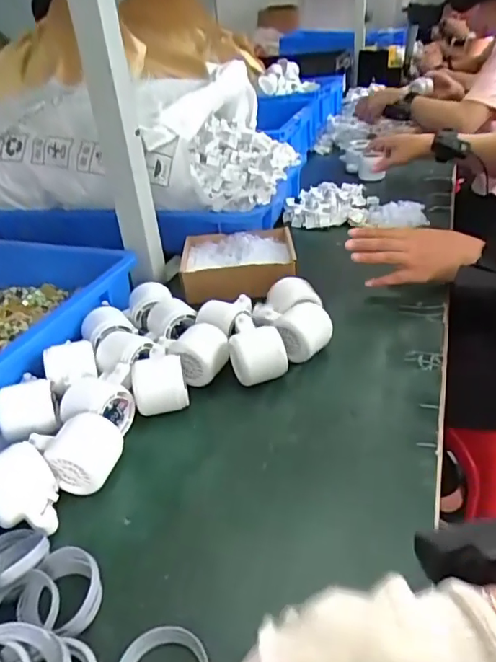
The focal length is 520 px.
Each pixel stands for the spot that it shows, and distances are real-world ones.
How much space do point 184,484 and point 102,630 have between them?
0.132 m

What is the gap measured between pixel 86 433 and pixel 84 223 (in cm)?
54.7

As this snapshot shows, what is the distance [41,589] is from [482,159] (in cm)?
112.8

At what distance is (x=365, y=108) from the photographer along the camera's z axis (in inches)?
62.62

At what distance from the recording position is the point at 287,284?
659mm

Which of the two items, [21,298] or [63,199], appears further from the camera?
[63,199]

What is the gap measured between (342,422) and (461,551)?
0.674 ft

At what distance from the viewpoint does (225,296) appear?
2.514ft

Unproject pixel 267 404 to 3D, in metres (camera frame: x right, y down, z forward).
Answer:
(0.020, 0.076, 0.538)

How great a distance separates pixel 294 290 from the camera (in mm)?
645

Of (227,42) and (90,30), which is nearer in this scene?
(90,30)

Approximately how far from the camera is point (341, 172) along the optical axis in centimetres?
123.9

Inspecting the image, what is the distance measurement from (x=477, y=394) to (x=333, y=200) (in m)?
0.472

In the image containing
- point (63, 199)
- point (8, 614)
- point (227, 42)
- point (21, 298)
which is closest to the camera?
point (8, 614)

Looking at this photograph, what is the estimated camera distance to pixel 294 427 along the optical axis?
50.7 centimetres

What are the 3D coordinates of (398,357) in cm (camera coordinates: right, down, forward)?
(17.3, 3.0, 59.8)

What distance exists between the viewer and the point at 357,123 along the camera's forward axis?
1.690 metres

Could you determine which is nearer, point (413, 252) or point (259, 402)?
point (259, 402)

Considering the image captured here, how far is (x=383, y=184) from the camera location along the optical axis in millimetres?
1134

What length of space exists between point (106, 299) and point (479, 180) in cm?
124.8

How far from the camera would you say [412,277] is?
71.5cm

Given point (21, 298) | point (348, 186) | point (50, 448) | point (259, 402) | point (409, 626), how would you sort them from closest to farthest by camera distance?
point (409, 626), point (50, 448), point (259, 402), point (21, 298), point (348, 186)

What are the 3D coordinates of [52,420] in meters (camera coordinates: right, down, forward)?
(-0.197, 0.090, 0.522)
